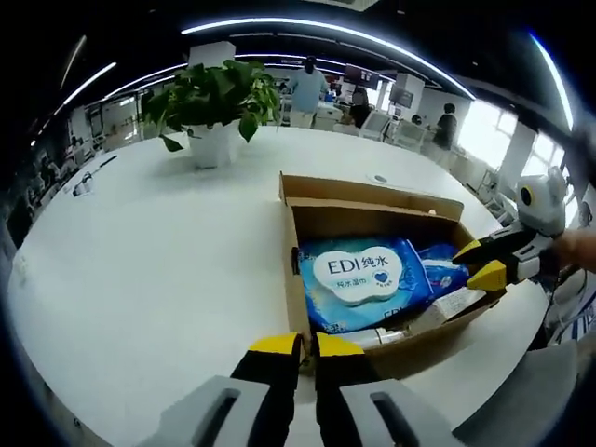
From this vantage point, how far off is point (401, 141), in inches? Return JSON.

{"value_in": 104.0}

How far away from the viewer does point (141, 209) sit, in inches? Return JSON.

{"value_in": 12.0}

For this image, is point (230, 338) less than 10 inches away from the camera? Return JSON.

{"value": true}

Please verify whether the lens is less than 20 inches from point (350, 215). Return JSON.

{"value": true}

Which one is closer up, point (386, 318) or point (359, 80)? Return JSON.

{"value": "point (386, 318)"}

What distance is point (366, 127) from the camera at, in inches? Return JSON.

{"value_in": 81.2}

